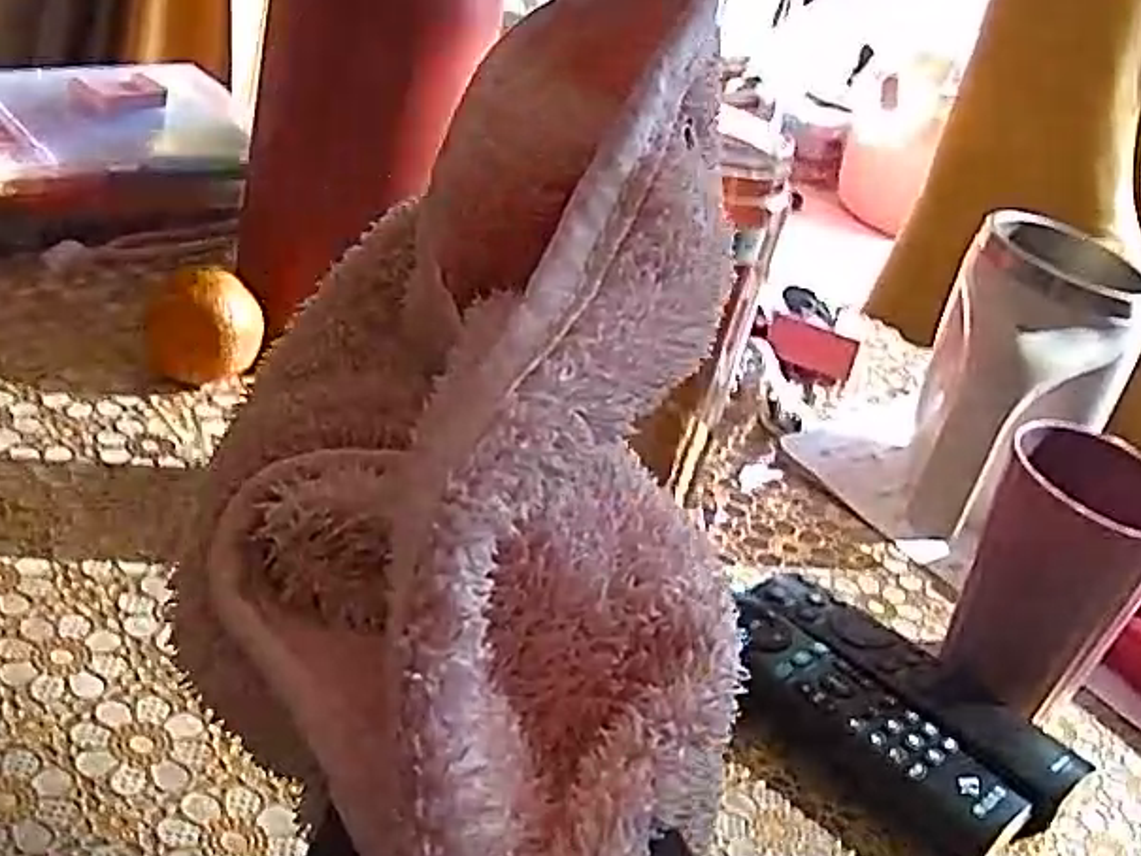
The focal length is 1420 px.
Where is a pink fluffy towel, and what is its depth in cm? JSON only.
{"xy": [442, 604], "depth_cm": 11.3}
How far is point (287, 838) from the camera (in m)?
0.405
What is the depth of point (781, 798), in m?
0.469
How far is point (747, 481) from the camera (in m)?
0.646
